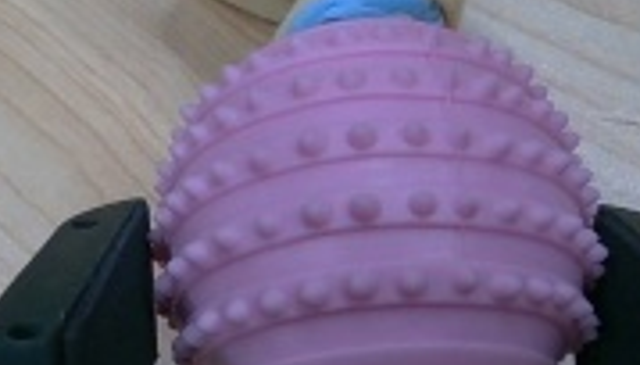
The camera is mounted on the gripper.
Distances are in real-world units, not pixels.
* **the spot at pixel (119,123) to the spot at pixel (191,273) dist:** 7.0 cm
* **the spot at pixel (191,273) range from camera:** 8.3 cm
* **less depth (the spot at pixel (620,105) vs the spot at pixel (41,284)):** the spot at pixel (41,284)
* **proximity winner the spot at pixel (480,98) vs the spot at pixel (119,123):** the spot at pixel (480,98)
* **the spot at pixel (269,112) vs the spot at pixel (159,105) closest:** the spot at pixel (269,112)
